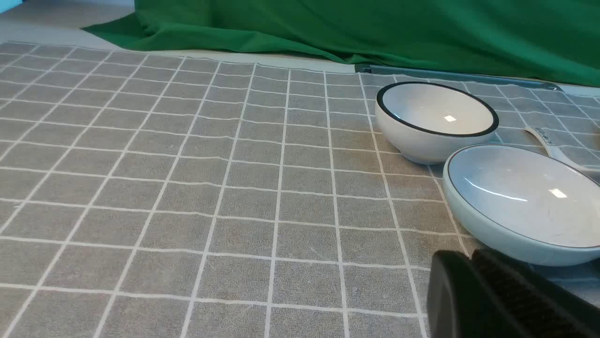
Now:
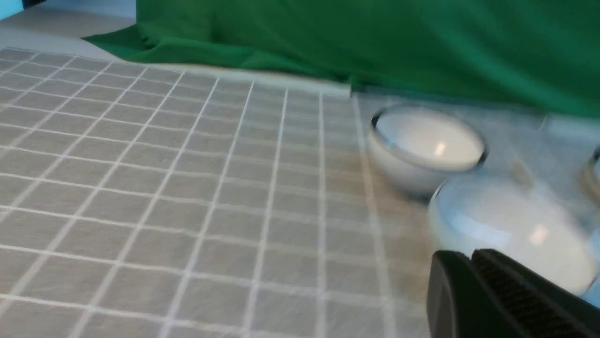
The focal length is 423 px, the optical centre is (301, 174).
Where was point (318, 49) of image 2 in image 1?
[319, 27]
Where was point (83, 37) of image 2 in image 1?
[82, 28]
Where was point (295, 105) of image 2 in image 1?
[299, 85]
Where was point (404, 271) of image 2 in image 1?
[420, 240]
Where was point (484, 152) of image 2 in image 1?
[495, 122]
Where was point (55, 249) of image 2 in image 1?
[72, 238]
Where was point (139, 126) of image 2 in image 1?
[144, 113]
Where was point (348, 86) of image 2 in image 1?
[351, 66]
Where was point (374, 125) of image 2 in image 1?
[381, 97]
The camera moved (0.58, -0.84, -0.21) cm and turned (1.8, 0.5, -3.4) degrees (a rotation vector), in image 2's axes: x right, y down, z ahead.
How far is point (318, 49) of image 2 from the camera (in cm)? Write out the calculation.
In image 1: (319, 27)
Lens distortion: small
Corrected for the turn = (319, 27) rotated by (-1.8, -0.5, 3.4) degrees = (323, 43)
Parallax in y = 43 − 49 = -6 px, too small to triangulate
Estimated depth ≈ 60.7 cm
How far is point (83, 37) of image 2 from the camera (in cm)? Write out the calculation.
In image 1: (82, 28)
Lens distortion: small
Corrected for the turn = (82, 28) rotated by (-1.8, -0.5, 3.4) degrees = (88, 29)
Parallax in y = 29 − 37 = -8 px, too small to triangulate
Estimated depth ≈ 61.7 cm
